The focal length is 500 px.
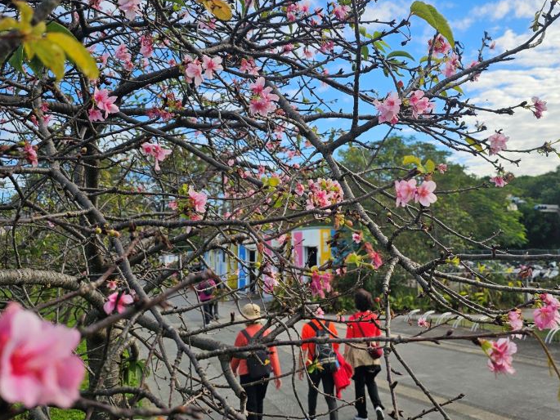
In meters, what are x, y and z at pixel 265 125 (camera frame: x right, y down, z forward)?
(-0.09, -0.55, 3.26)

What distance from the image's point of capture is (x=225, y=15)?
2.06m

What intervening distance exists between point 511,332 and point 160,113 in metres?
2.70

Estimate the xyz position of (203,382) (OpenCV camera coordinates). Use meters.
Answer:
(-0.22, 0.50, 1.48)

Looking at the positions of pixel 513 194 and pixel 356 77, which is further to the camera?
pixel 513 194

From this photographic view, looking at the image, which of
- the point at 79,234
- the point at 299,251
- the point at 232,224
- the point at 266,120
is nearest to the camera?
the point at 232,224

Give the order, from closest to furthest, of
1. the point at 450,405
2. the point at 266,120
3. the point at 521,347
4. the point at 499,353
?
the point at 499,353
the point at 266,120
the point at 450,405
the point at 521,347

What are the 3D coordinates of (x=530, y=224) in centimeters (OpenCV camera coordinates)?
(2096, 120, 4065)

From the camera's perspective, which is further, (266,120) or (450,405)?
(450,405)

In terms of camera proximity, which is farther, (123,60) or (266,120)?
(123,60)

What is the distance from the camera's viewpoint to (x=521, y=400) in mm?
6156

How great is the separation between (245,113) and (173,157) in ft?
8.26

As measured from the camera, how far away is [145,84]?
11.5ft

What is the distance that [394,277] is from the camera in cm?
1443

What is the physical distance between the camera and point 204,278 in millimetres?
1009

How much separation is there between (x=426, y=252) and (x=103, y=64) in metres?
12.7

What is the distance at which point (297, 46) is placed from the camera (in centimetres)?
401

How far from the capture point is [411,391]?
697 centimetres

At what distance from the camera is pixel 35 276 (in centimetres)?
235

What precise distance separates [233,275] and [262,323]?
300cm

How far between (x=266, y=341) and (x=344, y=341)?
1.81ft

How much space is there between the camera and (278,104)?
3.46 m

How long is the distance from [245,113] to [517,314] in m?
2.23
